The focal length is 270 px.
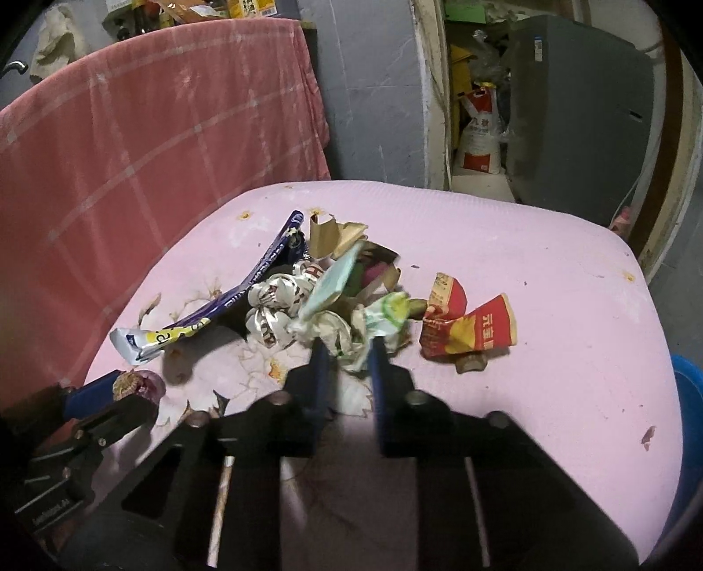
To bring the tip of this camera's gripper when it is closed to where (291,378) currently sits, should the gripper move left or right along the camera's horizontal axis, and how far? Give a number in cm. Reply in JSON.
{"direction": "left", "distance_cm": 2.1}

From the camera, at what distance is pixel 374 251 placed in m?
0.149

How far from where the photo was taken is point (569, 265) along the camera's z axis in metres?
0.145

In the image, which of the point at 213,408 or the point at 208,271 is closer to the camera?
the point at 213,408

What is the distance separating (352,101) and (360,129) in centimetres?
7.0

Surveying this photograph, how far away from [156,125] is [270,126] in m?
0.196

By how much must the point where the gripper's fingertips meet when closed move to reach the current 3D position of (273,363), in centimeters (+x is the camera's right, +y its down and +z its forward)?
(-4.0, 0.8, 0.5)

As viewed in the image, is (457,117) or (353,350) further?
(457,117)

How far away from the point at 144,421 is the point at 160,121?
27.6cm

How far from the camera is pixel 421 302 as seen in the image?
0.413 ft

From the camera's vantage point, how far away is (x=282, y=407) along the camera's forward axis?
0.072 meters

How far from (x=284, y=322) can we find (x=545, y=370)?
0.143 m

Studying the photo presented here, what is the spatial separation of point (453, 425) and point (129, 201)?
0.306 metres

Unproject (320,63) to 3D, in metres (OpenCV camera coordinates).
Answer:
(-0.056, -0.461, 0.438)

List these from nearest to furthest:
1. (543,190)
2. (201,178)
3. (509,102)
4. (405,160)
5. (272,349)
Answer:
(272,349) → (201,178) → (405,160) → (543,190) → (509,102)

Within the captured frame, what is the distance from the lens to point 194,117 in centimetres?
23.5

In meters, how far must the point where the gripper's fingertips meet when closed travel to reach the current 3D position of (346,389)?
0.019

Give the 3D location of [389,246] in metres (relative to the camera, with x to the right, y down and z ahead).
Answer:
(0.032, -0.024, 0.195)

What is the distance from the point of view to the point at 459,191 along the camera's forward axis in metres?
1.162

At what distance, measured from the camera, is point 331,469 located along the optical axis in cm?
8.8

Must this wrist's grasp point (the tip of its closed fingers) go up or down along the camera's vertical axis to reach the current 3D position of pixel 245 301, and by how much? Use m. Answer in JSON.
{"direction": "up", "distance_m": 0.023}

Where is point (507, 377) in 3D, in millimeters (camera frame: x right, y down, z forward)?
(79, 48, 109)

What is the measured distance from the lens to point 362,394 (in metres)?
0.114

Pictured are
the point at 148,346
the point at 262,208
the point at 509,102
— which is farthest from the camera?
the point at 509,102

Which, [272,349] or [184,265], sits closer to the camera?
[272,349]

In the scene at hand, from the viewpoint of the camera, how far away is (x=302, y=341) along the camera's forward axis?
0.139 m

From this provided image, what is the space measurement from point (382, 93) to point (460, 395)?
1.851 feet
